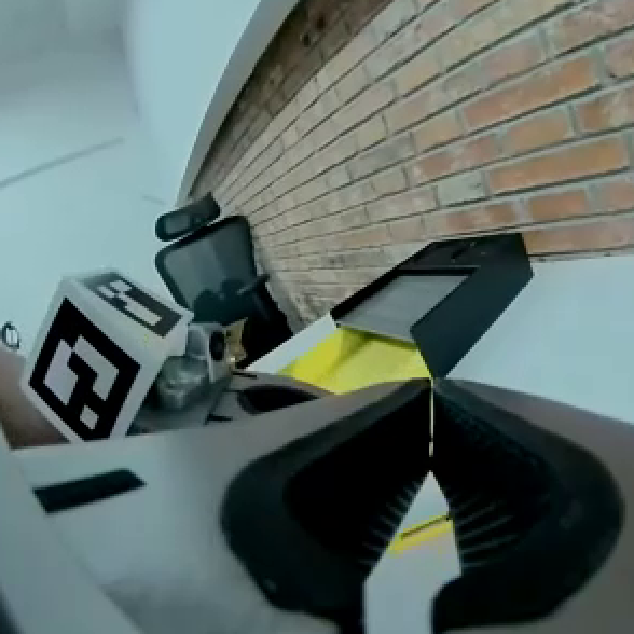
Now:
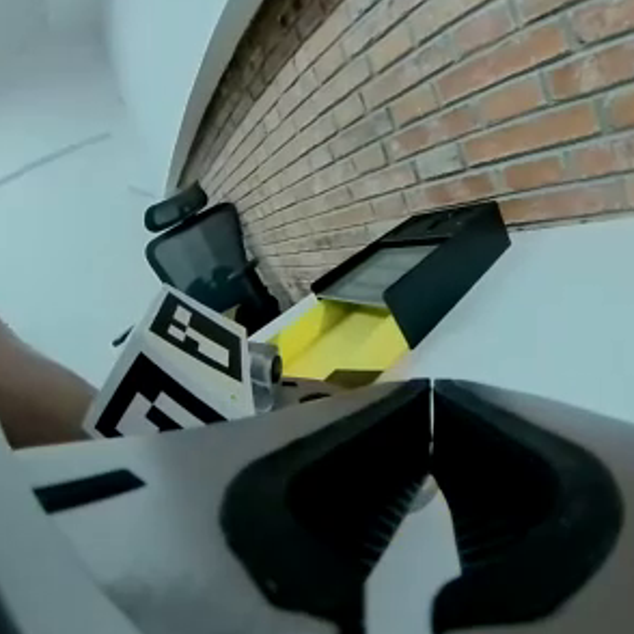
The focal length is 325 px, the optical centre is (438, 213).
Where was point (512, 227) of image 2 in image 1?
[534, 258]
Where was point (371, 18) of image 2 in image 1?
[398, 41]
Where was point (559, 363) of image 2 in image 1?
[592, 405]
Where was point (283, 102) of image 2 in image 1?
[302, 120]
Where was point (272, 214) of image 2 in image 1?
[285, 230]
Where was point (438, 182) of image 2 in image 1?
[460, 208]
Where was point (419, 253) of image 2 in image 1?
[444, 284]
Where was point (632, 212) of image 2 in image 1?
out of view
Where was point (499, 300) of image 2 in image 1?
[525, 336]
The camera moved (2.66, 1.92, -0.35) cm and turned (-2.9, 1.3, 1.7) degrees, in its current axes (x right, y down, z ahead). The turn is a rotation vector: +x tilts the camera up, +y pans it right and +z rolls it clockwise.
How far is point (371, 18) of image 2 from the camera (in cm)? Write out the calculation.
In image 1: (398, 41)
Lens distortion: too large to triangulate
Depth ≈ 55.2 cm
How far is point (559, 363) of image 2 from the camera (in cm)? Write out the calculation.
In image 1: (592, 405)
Lens distortion: too large to triangulate
Depth ≈ 25.1 cm
